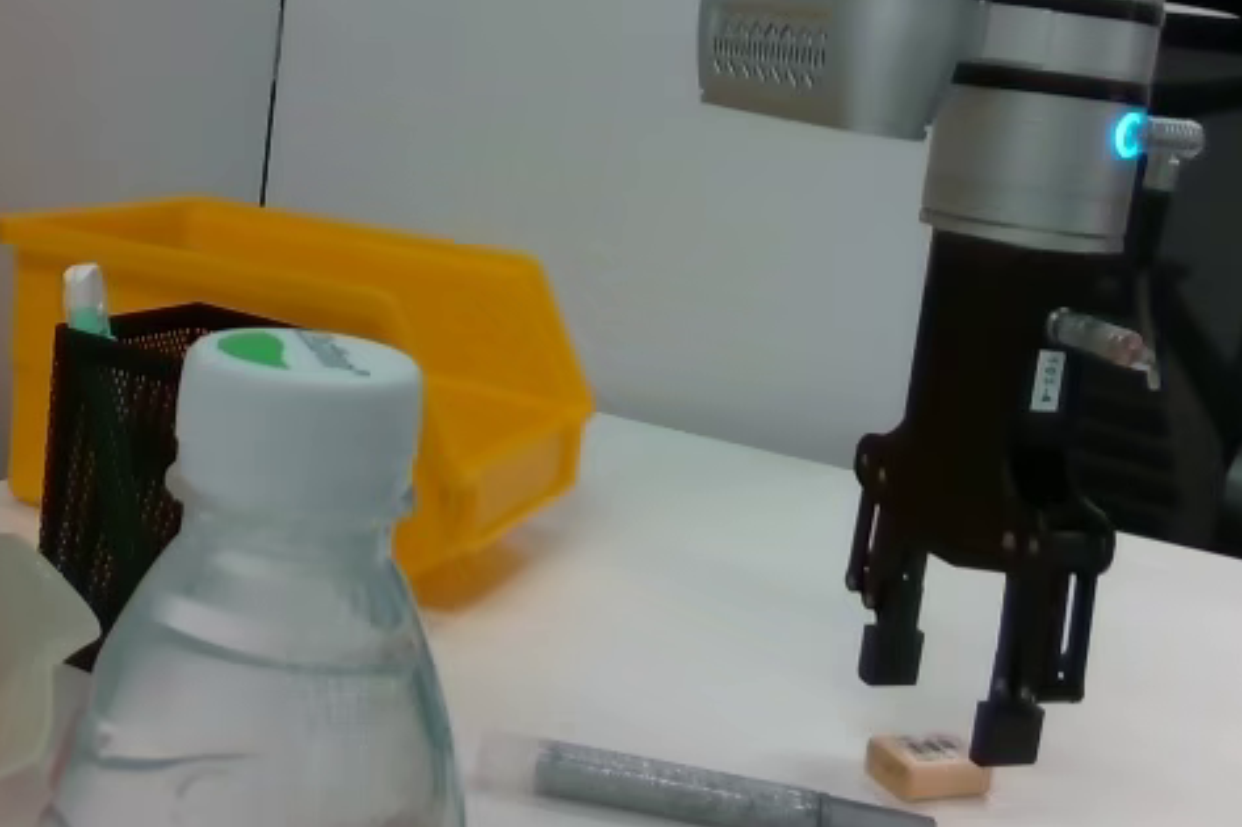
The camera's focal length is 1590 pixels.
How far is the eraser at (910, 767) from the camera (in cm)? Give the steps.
Physical size ~ 3.6 cm
Edge pixels: (867, 767), (988, 767)
Size in the image = 988 - 867 = 121 px
Distance = focal length * physical size / size in the image = 1590 * 3.6 / 121 = 47.3 cm
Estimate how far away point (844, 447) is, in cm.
90.2
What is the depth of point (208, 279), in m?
0.60
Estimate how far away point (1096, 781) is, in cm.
51.5
